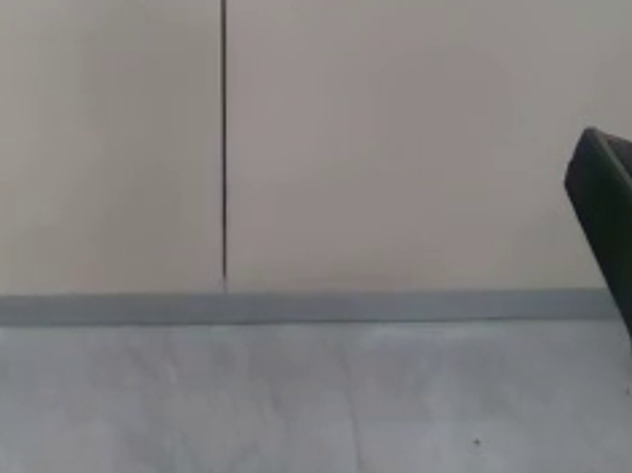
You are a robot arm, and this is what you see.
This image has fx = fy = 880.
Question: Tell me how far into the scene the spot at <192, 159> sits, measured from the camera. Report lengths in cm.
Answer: I'd say 71.5 cm.

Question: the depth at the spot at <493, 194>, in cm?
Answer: 78.4 cm.

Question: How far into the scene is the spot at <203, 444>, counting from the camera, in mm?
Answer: 868 mm or so.

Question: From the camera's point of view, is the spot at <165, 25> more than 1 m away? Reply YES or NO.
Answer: NO

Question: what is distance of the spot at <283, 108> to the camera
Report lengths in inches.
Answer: It's 26.9 in away.

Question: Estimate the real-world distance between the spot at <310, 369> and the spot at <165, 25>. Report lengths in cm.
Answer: Around 44.2 cm.

